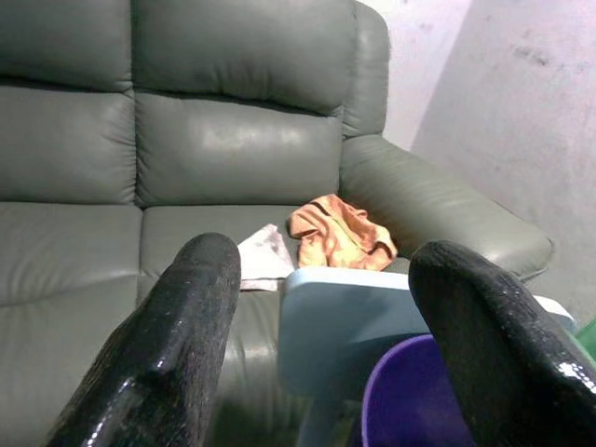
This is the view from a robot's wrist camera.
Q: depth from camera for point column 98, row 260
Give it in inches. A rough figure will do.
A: Looking through the camera, point column 98, row 260 is about 26 inches away.
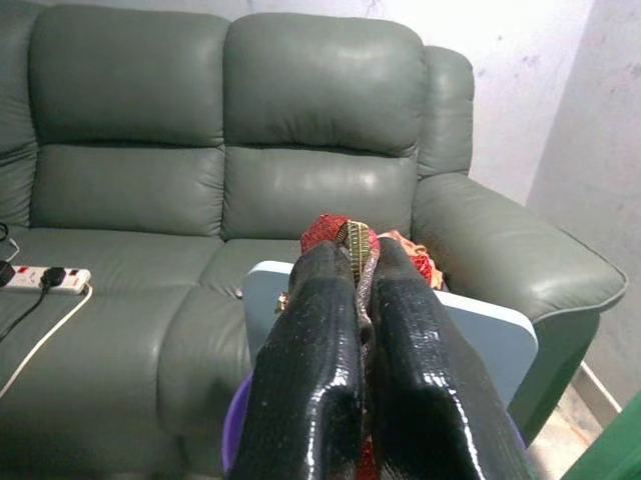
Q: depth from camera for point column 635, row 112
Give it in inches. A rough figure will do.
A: Looking through the camera, point column 635, row 112 is about 40 inches away.
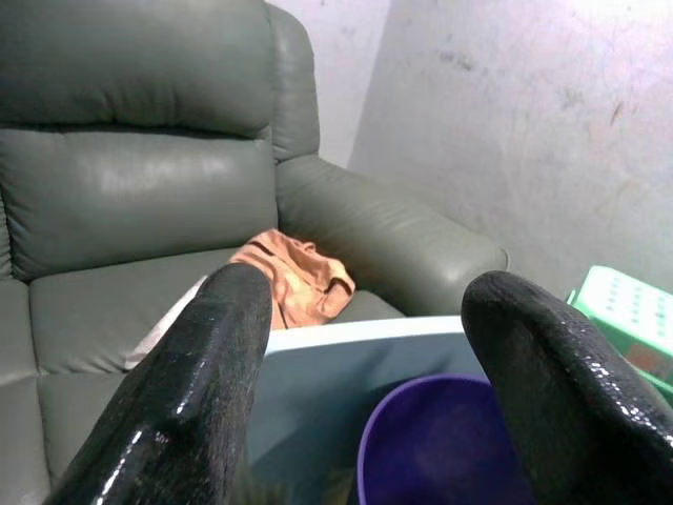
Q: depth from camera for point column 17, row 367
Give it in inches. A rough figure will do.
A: Looking through the camera, point column 17, row 367 is about 22 inches away.
